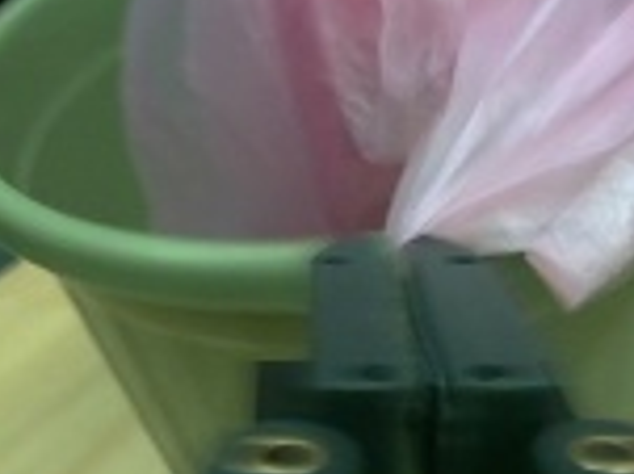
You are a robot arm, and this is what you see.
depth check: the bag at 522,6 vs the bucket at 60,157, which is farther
the bucket
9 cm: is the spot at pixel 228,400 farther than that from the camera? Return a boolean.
true
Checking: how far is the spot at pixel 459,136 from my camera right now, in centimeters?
approx. 12.8 cm
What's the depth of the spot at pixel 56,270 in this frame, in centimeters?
approx. 18.0 cm
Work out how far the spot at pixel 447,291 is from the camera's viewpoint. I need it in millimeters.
approx. 98 mm
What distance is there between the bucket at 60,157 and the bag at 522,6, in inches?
approx. 7.3 in
